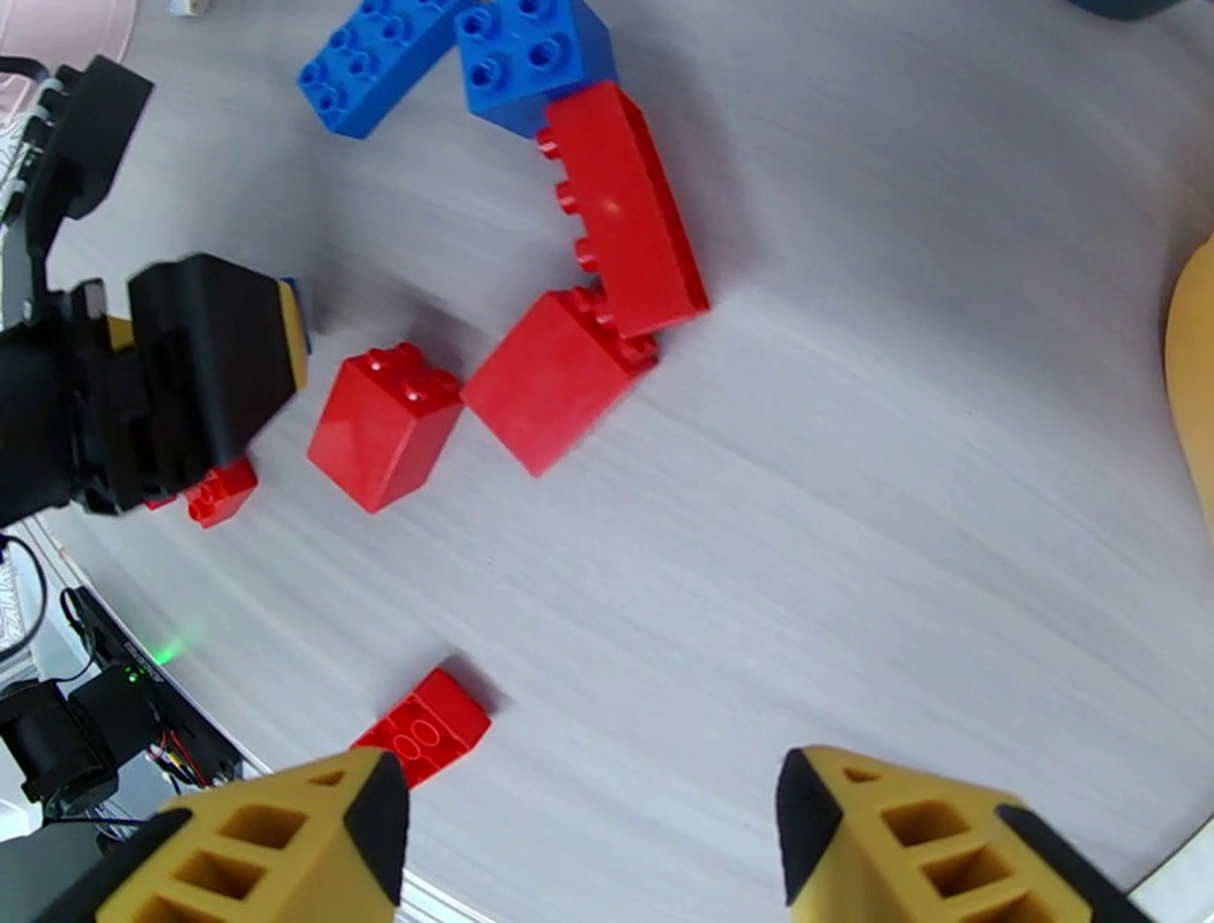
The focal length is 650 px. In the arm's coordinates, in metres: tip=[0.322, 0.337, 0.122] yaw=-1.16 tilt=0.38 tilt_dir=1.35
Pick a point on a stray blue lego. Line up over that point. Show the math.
Stray blue lego: at (528, 52)
Spot straight below the gripper: (723, 543)
Error right in the picture ≈ -0.041 m
Error up in the picture ≈ 0.134 m
Picture right, in the arm's axes = (cos(yaw), sin(yaw)) = (cos(-1.16), sin(-1.16)) = (0.399, -0.917)
Picture up, in the arm's axes = (-sin(yaw), cos(yaw)) = (0.917, 0.399)
Move = error right * picture right + error up * picture up = -0.041 * (0.399, -0.917) + 0.134 * (0.917, 0.399) = (0.107, 0.091) m
New position = tip + move = (0.322, 0.337) + (0.107, 0.091) = (0.429, 0.428) m
Length of the move = sqrt(0.107^2 + 0.091^2) = 0.140 m
Lined up already (within 0.02 m)? 0.140 >= 0.02, so no
